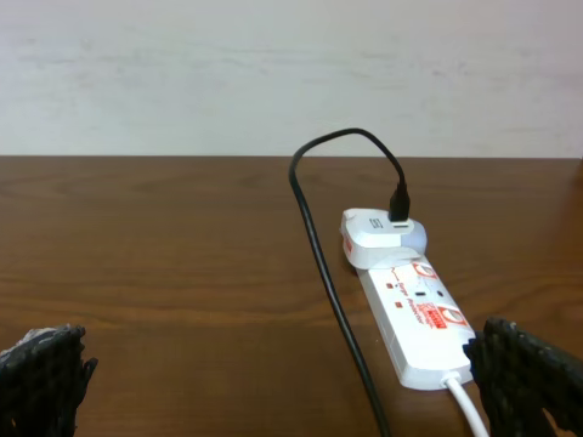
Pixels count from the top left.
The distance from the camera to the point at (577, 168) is 64.8 cm.
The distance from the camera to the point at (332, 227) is 44.5 cm.
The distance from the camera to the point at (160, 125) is 57.9 cm.
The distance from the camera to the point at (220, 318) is 32.1 cm.
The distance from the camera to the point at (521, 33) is 56.9 cm.
